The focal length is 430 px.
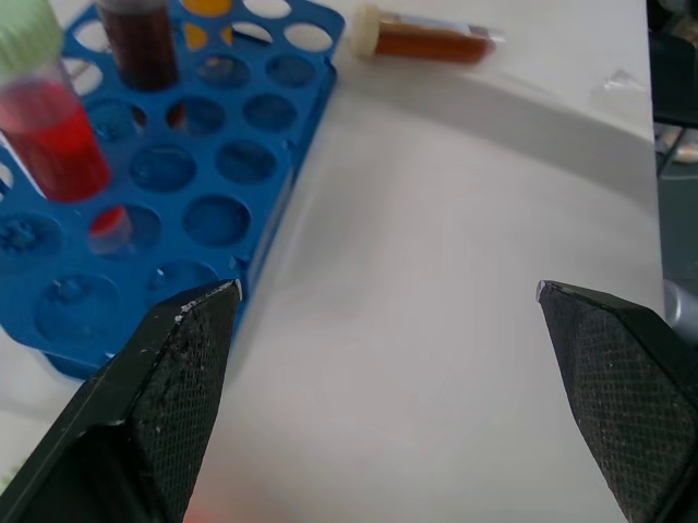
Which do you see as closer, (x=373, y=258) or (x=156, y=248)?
(x=156, y=248)

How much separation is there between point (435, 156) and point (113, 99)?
190 mm

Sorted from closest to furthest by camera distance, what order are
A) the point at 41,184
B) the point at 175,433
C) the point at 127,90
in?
the point at 175,433
the point at 41,184
the point at 127,90

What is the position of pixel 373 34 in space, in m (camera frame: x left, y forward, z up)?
(-0.017, 0.299, 0.160)

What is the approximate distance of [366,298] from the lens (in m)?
0.227

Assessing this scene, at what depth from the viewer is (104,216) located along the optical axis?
182 millimetres

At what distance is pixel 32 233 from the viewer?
0.592ft

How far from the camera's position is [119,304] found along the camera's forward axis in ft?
0.519

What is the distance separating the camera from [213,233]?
0.188 meters

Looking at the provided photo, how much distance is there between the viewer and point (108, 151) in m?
0.187

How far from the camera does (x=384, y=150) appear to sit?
0.281m

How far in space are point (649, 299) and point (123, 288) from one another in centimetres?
29.1

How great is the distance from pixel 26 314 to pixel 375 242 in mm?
163

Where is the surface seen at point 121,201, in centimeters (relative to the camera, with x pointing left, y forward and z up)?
(9.4, 17.8, 2.6)

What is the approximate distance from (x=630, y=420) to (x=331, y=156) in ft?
0.753

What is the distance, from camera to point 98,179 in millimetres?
174

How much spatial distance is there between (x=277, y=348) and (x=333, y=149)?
13.4 cm

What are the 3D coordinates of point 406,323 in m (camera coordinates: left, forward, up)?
(-0.030, 0.224, -0.031)

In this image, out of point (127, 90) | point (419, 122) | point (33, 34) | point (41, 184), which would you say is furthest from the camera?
point (419, 122)

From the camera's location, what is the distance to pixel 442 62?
1.111 feet

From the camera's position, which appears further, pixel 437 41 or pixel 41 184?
pixel 437 41

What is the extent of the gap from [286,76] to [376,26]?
0.328 feet

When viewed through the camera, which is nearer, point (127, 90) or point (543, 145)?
point (127, 90)
